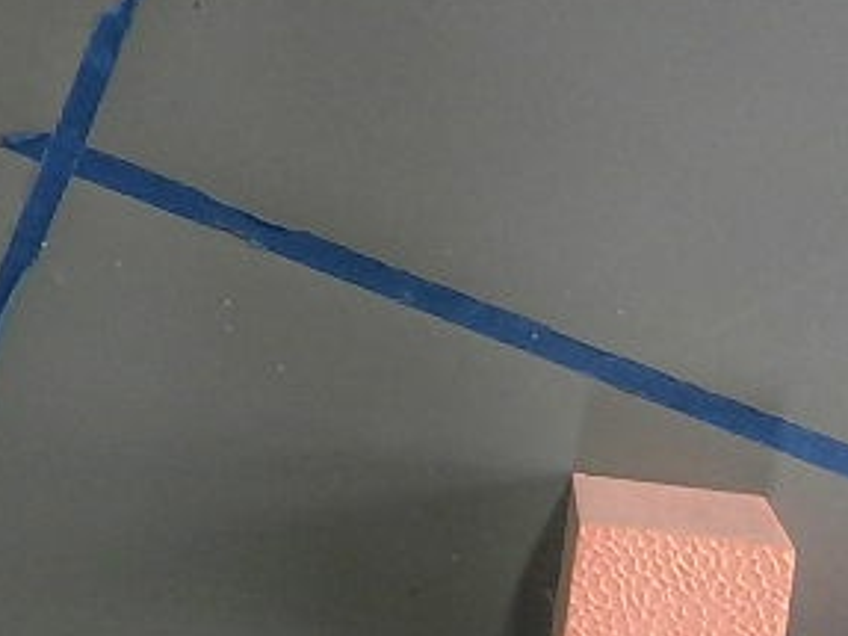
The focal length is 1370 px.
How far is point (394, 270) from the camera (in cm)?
41.8
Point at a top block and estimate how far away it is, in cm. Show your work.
Location: (675, 572)
Edges: (556, 606), (785, 634)
Apparent size = √((785 − 556)² + (634 − 606)²) = 231 px
True size ≈ 6.2 cm
Distance = focal length × true size / apparent size = 1370 × 6.2 / 231 = 36.8 cm
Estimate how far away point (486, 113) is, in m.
0.42
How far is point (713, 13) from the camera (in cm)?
41.9
